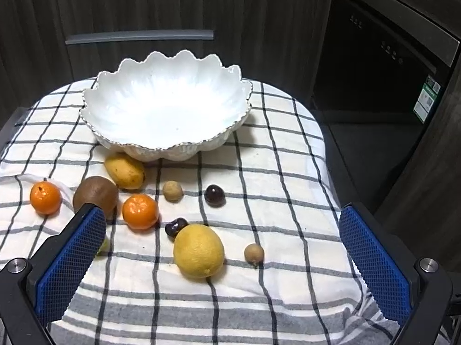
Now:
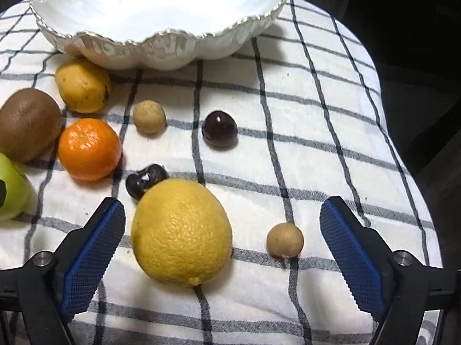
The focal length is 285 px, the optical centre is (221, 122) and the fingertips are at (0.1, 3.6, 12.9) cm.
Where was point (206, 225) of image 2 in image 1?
[211, 243]
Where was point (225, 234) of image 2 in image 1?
[221, 248]
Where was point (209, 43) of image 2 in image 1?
[205, 145]
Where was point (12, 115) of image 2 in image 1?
[89, 193]
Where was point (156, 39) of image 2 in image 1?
[174, 147]
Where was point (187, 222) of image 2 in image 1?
[202, 242]
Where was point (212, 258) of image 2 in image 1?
[215, 259]
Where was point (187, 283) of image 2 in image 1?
[203, 274]
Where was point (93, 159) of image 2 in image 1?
[145, 217]
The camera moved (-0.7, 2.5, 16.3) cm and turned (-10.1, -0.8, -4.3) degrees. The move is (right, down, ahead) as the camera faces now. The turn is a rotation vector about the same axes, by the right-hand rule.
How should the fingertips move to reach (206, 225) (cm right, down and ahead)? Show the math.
Same point in image 1: (211, 243)
Lens distortion: too large to triangulate
Depth ≈ 13.0 cm
Right of the camera ≈ -0.8 cm
Down from the camera ≈ 5.0 cm
Offset = (right, down, depth) − fingertips = (-0.8, 5.0, 13.0) − (0.1, 3.6, 12.9) = (-0.9, 1.4, 0.1) cm
Between the fingers? maybe
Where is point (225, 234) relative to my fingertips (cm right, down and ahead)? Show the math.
Same point in image 1: (221, 248)
Lens distortion: too large to triangulate
Depth ≈ 13.6 cm
Right of the camera ≈ 0.2 cm
Down from the camera ≈ 5.7 cm
Offset = (right, down, depth) − fingertips = (0.2, 5.7, 13.6) − (0.1, 3.6, 12.9) = (0.1, 2.1, 0.7) cm
Between the fingers? no
